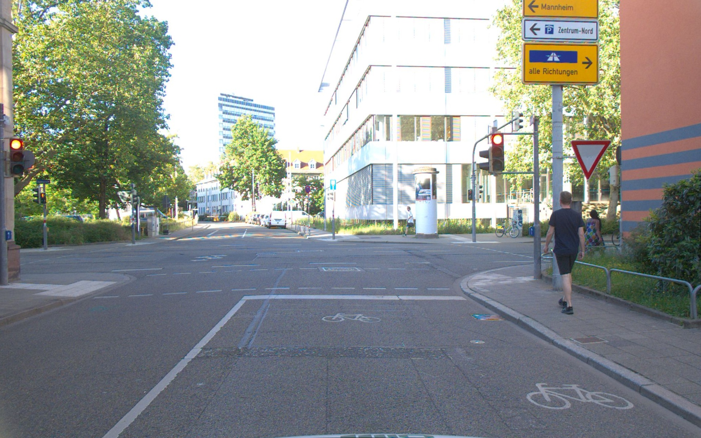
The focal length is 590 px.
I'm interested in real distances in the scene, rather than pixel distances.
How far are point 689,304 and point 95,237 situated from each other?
33.2 m

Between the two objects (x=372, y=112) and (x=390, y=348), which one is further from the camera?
(x=372, y=112)

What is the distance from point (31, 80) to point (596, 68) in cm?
2775

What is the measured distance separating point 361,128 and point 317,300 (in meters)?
43.0

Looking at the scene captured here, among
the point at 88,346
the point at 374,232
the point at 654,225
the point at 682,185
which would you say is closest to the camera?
the point at 88,346

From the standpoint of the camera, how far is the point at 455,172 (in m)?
48.0

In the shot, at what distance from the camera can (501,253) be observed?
22204 millimetres

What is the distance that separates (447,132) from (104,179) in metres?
27.5

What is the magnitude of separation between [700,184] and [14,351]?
31.6ft

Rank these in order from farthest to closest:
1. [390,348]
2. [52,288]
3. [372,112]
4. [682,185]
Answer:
[372,112], [52,288], [682,185], [390,348]

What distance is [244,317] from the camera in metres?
8.99

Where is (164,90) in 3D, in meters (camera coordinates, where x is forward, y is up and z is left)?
(40.81, 8.25, 13.30)

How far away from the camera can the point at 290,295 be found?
11.4 meters

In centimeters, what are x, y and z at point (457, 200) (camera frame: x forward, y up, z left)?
(4804, 119, -827)

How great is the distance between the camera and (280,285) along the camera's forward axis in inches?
506

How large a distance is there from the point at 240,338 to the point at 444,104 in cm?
4240

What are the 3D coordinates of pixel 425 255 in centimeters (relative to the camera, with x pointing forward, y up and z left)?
(2147, -140, -251)

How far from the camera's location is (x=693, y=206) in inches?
346

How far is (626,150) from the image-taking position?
17.2m

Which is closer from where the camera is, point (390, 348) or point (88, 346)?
point (390, 348)

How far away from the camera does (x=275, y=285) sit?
13020 mm

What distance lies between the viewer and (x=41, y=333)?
8.53 metres

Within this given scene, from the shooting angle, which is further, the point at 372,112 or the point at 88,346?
the point at 372,112
